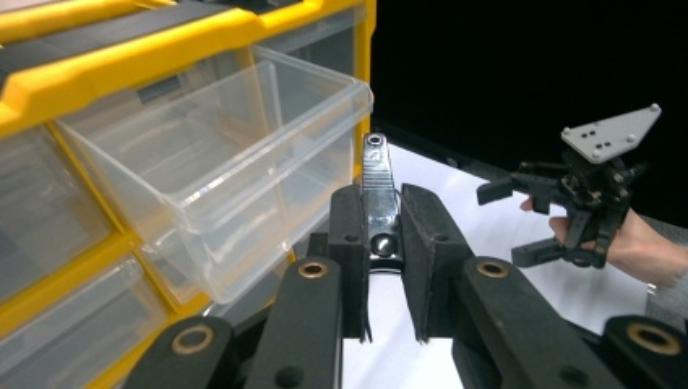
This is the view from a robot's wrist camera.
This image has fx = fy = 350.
1. Compare the depth of pixel (463, 133) and pixel (601, 295). Which is farther?
(A) pixel (463, 133)
(B) pixel (601, 295)
A
2. Identify the one closer to the camera: pixel (500, 62) or pixel (26, 182).
(A) pixel (500, 62)
(B) pixel (26, 182)
B
3. Is pixel (68, 329) in front of pixel (258, 234), as seen from the camera?
(A) Yes
(B) No
B
